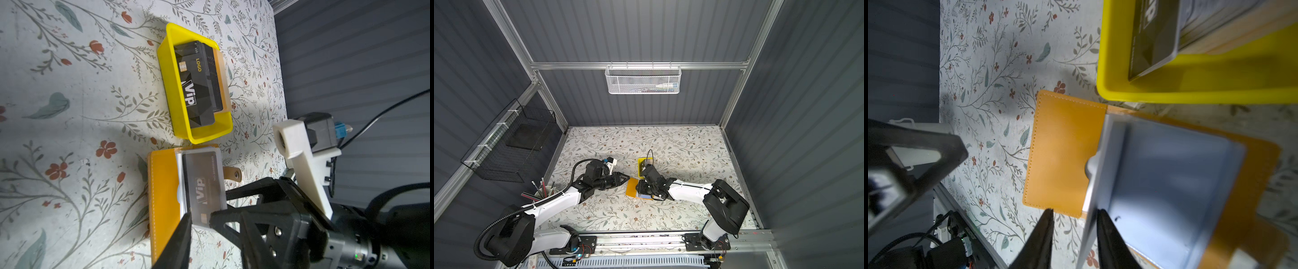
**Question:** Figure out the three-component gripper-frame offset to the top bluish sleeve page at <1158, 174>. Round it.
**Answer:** Right: 6 cm; up: 1 cm; forward: 2 cm.

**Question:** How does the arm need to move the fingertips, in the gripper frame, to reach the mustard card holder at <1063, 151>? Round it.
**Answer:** Left: 1 cm; up: 1 cm; forward: 5 cm.

